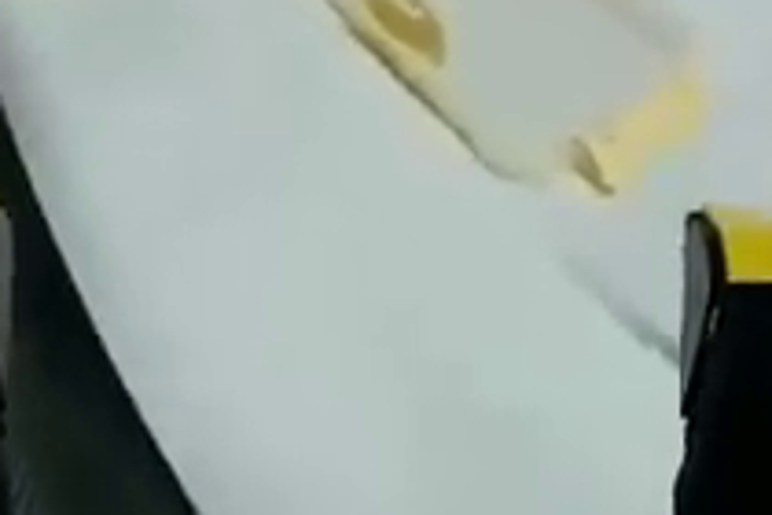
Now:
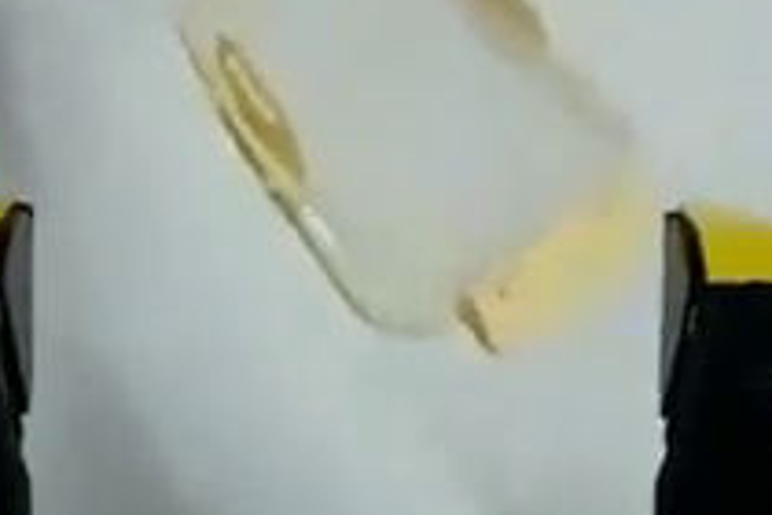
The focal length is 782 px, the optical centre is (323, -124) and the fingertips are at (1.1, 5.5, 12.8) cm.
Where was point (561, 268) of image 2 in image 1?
[651, 134]
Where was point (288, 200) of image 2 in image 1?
[422, 86]
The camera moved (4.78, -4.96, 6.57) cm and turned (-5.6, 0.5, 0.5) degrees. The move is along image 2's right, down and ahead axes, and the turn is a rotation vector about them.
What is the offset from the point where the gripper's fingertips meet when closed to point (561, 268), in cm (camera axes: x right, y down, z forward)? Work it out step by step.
Match in image 1: (651, 134)
Lens distortion: too large to triangulate
Depth by eye ≈ 20.4 cm
Right of the camera ≈ 7.1 cm
Down from the camera ≈ 11.7 cm
Offset = (right, down, depth) − fingertips = (7.1, 11.7, 20.4) − (1.1, 5.5, 12.8) = (6.0, 6.2, 7.6) cm
If I closed now, would that point be between the fingertips? no
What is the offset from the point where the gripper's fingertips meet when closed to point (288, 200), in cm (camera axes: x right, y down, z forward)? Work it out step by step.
Match in image 1: (422, 86)
Lens distortion: large, but it has little effect on this depth
Without the rotation = (422, 86) rotated by (5.6, -0.5, -0.5) degrees = (415, 5)
Disparity in y = 5 − 200 = -195 px
Pixels from centre = 5 − (-124) = 129 px
Depth = (focal length × move down − pixels from centre × move ahead) ÷ disparity = (782 × (-4.96) − 129 × 6.57) ÷ (-195) = (-3878.72 − 847.53) ÷ (-195) = -4726.25 ÷ (-195) = 24.2 cm
Right of the camera ≈ -1.2 cm
Down from the camera ≈ 10.7 cm
Offset = (right, down, depth) − fingertips = (-1.2, 10.7, 24.2) − (1.1, 5.5, 12.8) = (-2.3, 5.2, 11.4) cm
If I closed now, would that point be between the fingertips? no
